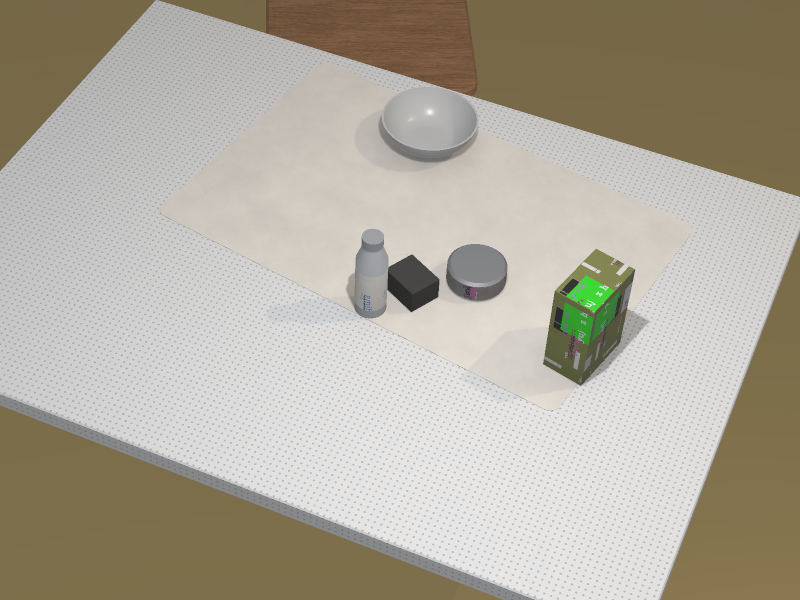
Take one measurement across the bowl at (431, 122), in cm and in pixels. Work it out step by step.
Actual span ≈ 14.7 cm
Endpoints: (382, 122), (478, 122)
Span in the image = 478 - 382 = 96 px
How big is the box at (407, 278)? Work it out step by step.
Actual span ≈ 7.1 cm
Endpoints: (393, 265), (430, 300)
Span in the image = √((430 - 393)² + (300 - 265)²) = 51 px
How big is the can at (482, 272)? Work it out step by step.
Actual span ≈ 8.2 cm
Endpoints: (447, 268), (506, 275)
Span in the image = √((506 - 447)² + (275 - 268)²) = 59 px
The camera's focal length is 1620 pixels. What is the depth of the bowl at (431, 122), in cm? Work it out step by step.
Distance = focal length · actual span / span in the image = 1620 · 14.7 / 96 = 248.1 cm
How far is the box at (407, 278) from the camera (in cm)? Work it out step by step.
Distance = focal length · actual span / span in the image = 1620 · 7.1 / 51 = 225.5 cm
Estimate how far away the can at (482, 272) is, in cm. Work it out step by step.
Distance = focal length · actual span / span in the image = 1620 · 8.2 / 59 = 225.2 cm
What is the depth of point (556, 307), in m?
2.11
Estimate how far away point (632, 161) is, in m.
2.49
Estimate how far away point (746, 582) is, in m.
3.10
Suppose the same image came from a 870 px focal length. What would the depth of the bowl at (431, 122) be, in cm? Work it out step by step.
Distance = focal length · actual span / span in the image = 870 · 14.7 / 96 = 133.2 cm
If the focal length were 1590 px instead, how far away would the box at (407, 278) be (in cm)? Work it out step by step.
Distance = focal length · actual span / span in the image = 1590 · 7.1 / 51 = 221.4 cm
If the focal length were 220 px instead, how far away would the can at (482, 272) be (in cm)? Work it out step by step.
Distance = focal length · actual span / span in the image = 220 · 8.2 / 59 = 30.6 cm
